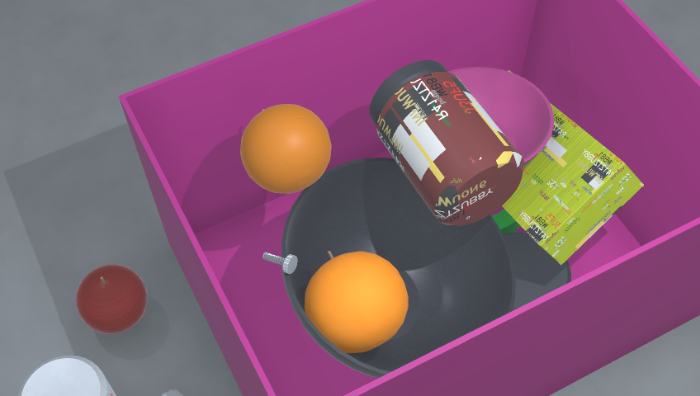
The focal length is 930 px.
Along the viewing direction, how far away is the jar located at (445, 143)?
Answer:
684 millimeters
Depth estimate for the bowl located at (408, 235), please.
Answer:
821 millimeters
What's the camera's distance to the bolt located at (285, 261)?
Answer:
696 millimeters
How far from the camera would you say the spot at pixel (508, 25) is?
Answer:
885 millimeters
